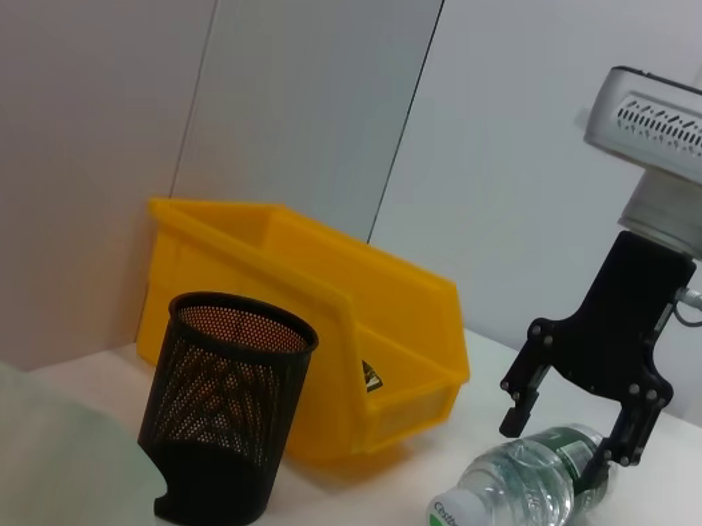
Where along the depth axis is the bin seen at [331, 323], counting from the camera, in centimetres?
49.0 centimetres
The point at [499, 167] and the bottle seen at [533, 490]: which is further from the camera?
the point at [499, 167]
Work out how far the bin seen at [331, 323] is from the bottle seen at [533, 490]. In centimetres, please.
15.3 centimetres
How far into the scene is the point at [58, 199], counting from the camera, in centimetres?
50.9 centimetres
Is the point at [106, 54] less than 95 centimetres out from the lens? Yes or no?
yes
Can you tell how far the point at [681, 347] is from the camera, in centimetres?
85.5 centimetres
